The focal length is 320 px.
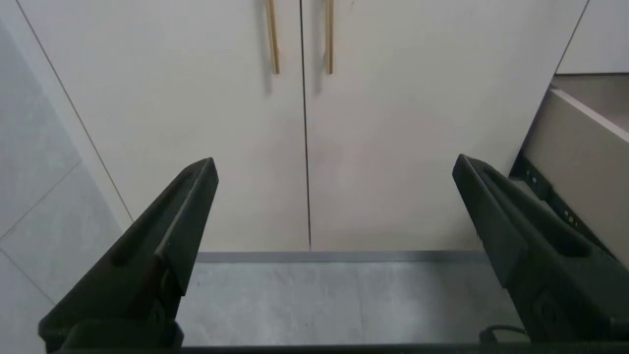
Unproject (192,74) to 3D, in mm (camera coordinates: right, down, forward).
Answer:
(-176, -155, 468)

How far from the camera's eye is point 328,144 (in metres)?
0.55

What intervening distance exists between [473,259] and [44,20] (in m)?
0.95

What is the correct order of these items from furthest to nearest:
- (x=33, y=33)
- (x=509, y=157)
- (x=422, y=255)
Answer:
(x=422, y=255), (x=509, y=157), (x=33, y=33)

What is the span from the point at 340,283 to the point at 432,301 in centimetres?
22.0

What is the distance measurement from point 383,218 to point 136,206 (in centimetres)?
50.0

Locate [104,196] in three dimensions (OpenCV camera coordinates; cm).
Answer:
(-40.3, 3.0, 62.0)

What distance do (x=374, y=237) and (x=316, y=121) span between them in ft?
1.03

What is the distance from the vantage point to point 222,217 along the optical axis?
26.05 inches

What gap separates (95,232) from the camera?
0.61m

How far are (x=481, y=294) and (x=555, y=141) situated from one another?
428mm

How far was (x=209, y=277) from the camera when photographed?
81.7 centimetres

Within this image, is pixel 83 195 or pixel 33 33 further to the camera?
pixel 83 195

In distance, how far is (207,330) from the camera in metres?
0.72

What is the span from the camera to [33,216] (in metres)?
0.48

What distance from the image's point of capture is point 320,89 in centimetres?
48.6

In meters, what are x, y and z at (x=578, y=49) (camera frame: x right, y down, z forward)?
(0.371, -0.183, 0.446)

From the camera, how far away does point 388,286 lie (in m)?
0.79

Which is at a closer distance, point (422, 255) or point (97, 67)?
point (97, 67)

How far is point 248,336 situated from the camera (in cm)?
70.7

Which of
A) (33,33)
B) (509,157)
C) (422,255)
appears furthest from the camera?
(422,255)

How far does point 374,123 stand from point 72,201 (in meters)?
0.53

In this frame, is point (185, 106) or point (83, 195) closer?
point (185, 106)
